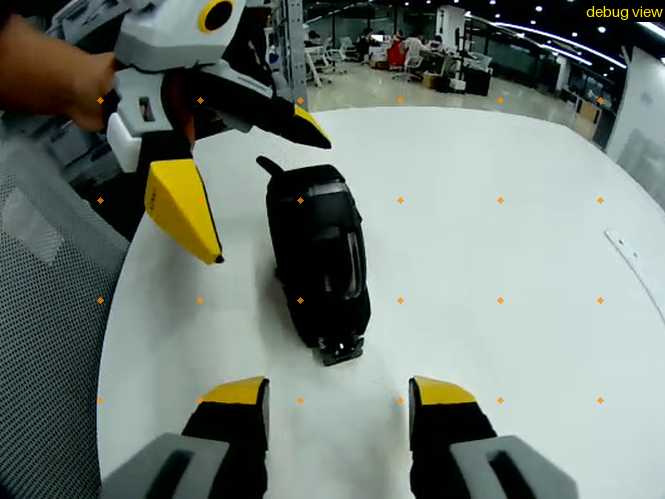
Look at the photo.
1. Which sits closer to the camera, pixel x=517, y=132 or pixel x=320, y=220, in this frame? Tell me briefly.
The nearer one is pixel x=320, y=220.
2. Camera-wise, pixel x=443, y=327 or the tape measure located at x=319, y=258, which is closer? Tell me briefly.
That's the tape measure located at x=319, y=258.
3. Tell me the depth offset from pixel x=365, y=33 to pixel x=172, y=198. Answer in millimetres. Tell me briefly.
About -4510 mm.
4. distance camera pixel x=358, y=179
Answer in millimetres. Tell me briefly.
Depth: 290 mm.
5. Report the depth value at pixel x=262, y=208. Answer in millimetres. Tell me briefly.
That's 261 mm.
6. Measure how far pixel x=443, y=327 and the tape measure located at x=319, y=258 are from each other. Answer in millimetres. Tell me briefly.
Around 101 mm.
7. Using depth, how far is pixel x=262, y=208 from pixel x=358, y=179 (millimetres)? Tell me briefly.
Just about 109 mm.
